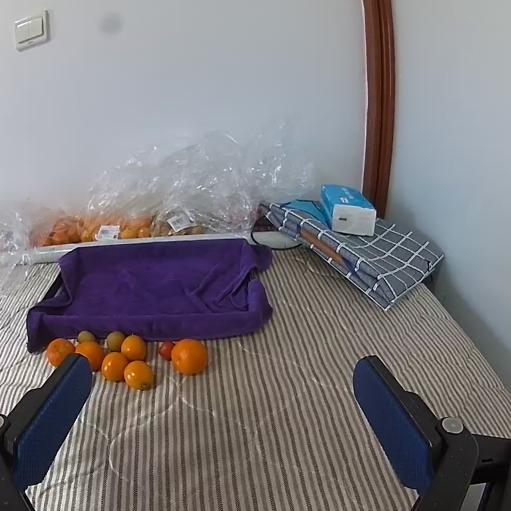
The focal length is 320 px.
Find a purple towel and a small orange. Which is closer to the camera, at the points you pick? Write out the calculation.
Purple towel: pixel (192, 289), depth: about 48.3 cm
Small orange: pixel (189, 356), depth: about 34.6 cm
Comparison: 34.6 < 48.3
Closer: small orange
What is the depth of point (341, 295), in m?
0.469
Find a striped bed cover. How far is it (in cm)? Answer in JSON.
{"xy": [254, 460], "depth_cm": 26.1}
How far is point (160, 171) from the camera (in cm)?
65.5
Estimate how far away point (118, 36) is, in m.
0.514
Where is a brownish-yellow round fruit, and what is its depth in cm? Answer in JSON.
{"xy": [138, 374], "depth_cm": 33.2}
